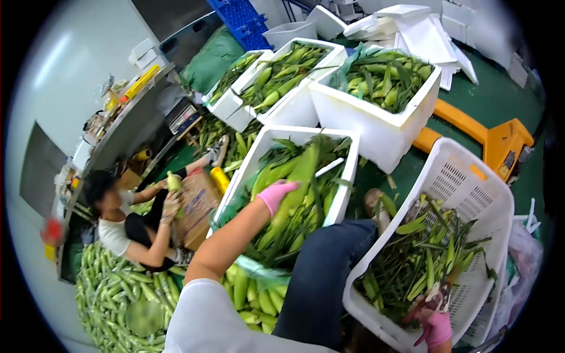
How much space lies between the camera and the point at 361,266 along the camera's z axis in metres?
0.387

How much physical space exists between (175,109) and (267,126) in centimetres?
143.9

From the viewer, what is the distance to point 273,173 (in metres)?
0.799

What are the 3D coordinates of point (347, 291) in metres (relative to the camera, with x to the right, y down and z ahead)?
(0.169, 0.296, 0.359)

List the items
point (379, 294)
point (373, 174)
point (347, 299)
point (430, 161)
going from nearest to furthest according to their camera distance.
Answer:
point (347, 299), point (430, 161), point (379, 294), point (373, 174)

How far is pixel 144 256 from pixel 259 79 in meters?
1.131

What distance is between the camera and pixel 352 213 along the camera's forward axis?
31.59 inches

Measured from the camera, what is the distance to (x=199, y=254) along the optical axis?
0.336 m

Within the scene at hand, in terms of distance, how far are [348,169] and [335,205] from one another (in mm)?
138

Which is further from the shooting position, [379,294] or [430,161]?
[379,294]

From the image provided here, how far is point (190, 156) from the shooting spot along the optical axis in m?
1.638

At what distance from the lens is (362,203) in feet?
2.672

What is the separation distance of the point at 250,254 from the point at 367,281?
0.462m

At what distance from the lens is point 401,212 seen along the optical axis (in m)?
0.418

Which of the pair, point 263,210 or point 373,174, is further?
point 373,174

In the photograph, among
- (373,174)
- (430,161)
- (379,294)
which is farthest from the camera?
(373,174)

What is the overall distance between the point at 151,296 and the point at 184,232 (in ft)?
2.039

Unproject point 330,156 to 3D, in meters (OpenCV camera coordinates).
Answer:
(0.193, -0.067, 0.668)

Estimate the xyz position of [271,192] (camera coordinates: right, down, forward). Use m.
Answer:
(-0.020, 0.048, 0.463)

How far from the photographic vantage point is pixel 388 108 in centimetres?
50.1

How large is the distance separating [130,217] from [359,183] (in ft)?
3.984

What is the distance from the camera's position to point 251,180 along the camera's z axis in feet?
2.677
